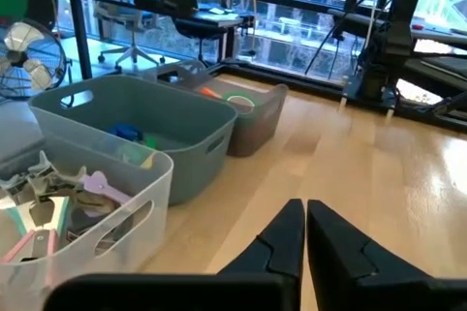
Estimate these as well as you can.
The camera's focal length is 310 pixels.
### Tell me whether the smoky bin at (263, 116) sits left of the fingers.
Yep

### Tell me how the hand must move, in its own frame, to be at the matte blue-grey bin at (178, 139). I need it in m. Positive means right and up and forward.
-0.144, -0.071, 0.326

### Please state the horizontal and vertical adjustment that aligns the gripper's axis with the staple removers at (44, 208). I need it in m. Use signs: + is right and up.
-0.207, -0.076

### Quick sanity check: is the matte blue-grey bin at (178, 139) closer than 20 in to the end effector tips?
Yep

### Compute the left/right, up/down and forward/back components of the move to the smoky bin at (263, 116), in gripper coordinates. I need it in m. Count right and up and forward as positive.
-0.026, -0.041, 0.340

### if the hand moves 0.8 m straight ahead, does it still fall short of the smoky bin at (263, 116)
Nope

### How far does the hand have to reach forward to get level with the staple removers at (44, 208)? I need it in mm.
138

